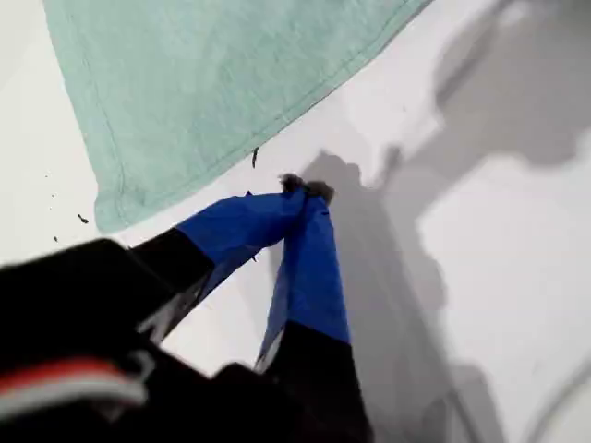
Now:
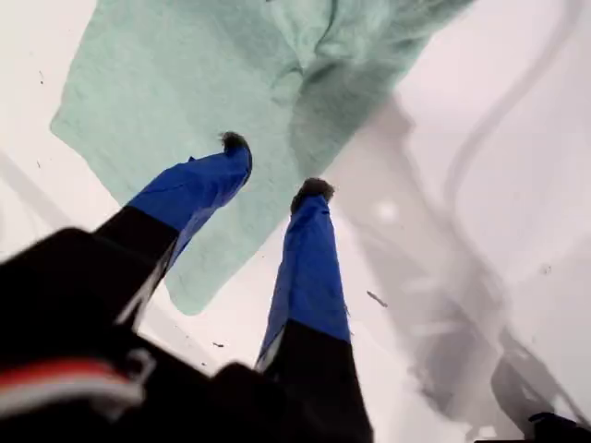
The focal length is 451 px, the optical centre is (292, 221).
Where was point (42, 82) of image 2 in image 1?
out of view
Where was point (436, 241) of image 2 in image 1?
[434, 171]
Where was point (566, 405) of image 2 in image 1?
out of view
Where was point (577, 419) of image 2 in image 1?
out of view
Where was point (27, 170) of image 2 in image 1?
out of view
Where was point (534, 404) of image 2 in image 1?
out of view
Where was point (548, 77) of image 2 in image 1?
out of view
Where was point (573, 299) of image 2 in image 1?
out of view
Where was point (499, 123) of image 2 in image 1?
out of view
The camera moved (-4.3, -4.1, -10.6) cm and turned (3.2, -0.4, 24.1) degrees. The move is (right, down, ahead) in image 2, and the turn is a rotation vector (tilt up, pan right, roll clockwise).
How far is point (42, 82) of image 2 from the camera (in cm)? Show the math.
Match in image 1: out of view, so can't triangulate
Estimated depth ≈ 38.7 cm
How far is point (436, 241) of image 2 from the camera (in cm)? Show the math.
Match in image 1: (434, 171)
Lens distortion: small
With the camera's turn undone = (434, 171) rotated by (-3.2, 0.4, -24.1) degrees = (409, 142)
Disparity in y = 142 - 241 = -99 px
Pixels from centre = 142 - 221 = -79 px
Depth = (focal length · move down - pixels from centre · move ahead) / disparity = (451 · (-4.1) - (-79) · (-10.6)) / (-99) = (-1849.1 - 837.4) / (-99) = -2686.5 / (-99) = 27.1 cm
